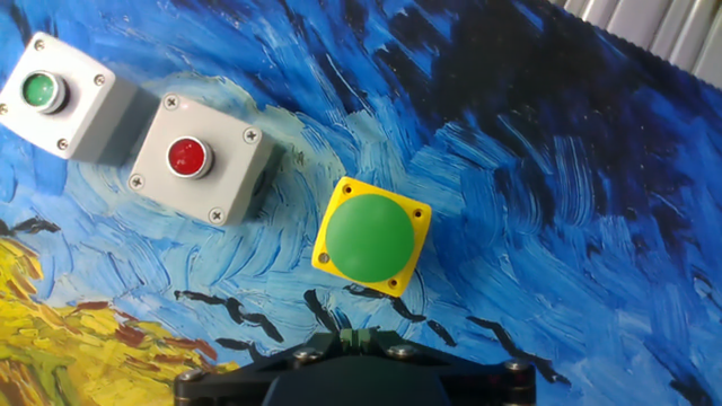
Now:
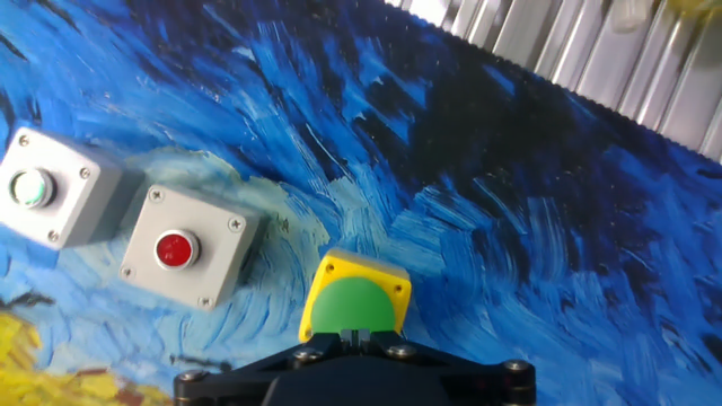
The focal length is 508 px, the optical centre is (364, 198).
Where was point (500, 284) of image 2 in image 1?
[522, 226]
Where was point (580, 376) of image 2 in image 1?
[605, 326]
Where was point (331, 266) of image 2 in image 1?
[347, 188]
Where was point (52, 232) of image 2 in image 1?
[62, 140]
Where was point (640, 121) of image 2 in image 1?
[672, 62]
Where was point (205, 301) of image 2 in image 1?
[216, 215]
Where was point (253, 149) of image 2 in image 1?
[271, 77]
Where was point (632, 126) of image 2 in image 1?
[664, 67]
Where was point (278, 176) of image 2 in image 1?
[295, 106]
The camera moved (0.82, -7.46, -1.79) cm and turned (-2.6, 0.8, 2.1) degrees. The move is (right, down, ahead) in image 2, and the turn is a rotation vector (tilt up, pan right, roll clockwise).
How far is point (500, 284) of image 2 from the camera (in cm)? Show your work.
Match in image 1: (522, 226)
Lens distortion: small
Corrected for the turn = (522, 226) rotated by (2.6, -0.8, -2.1) degrees = (515, 197)
Shift in y = 197 - 284 = -87 px
Pixels from centre = 197 - 198 = -1 px
Depth = (focal length * move down - pixels from centre * move ahead) / shift = (508 * (-7.46) - (-1) * (-1.79)) / (-87) = (-3789.68 - 1.79) / (-87) = -3791.47 / (-87) = 43.6 cm
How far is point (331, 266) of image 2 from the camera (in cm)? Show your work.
Match in image 1: (347, 188)
Lens distortion: small
Corrected for the turn = (347, 188) rotated by (2.6, -0.8, -2.1) degrees = (339, 166)
Shift in y = 166 - 266 = -100 px
Pixels from centre = 166 - 198 = -32 px
Depth = (focal length * move down - pixels from centre * move ahead) / shift = (508 * (-7.46) - (-32) * (-1.79)) / (-100) = (-3789.68 - 57.28) / (-100) = -3846.96 / (-100) = 38.5 cm
